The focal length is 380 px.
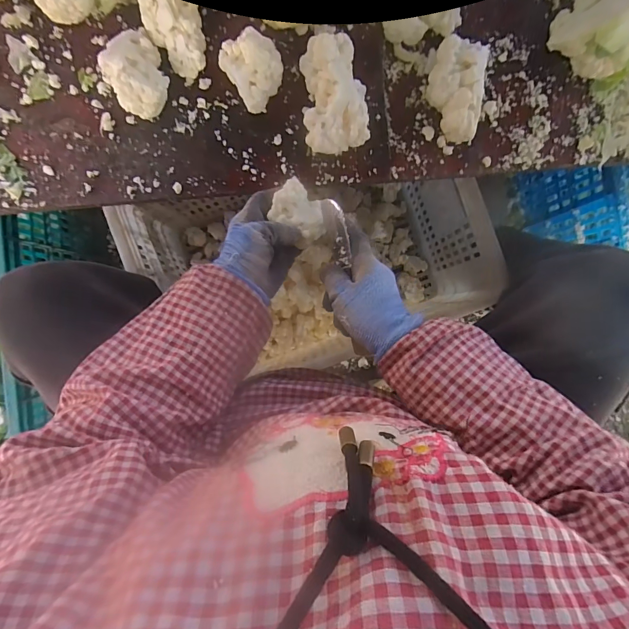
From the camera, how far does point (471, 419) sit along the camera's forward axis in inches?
11.98

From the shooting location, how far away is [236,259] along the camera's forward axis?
0.352 meters

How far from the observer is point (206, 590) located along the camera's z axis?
134 millimetres

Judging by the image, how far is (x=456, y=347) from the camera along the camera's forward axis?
32.6cm

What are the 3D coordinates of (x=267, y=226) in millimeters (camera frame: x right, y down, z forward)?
(-45, -84, 359)

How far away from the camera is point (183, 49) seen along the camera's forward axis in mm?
396

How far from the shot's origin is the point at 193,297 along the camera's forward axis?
330mm

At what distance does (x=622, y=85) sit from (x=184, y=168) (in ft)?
1.667

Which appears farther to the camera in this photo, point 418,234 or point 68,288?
point 418,234

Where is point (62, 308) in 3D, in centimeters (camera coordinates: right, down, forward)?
(-24.7, -0.6, 36.9)

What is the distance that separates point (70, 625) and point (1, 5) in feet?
1.935

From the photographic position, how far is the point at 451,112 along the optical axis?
390 mm

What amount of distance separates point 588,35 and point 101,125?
0.515m

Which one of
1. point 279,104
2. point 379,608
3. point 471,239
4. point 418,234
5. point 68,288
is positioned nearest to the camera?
point 379,608

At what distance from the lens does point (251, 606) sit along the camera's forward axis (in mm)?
129

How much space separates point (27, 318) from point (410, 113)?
0.448m

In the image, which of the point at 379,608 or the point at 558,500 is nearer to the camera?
the point at 379,608

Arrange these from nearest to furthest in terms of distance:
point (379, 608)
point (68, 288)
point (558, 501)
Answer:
point (379, 608) < point (558, 501) < point (68, 288)

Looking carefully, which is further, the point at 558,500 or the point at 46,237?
the point at 46,237

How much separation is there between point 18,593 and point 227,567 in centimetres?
10.3

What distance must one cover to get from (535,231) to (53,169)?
0.792 m

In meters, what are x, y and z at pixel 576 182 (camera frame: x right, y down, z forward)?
(0.423, -0.213, 0.608)

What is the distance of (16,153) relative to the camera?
1.407ft
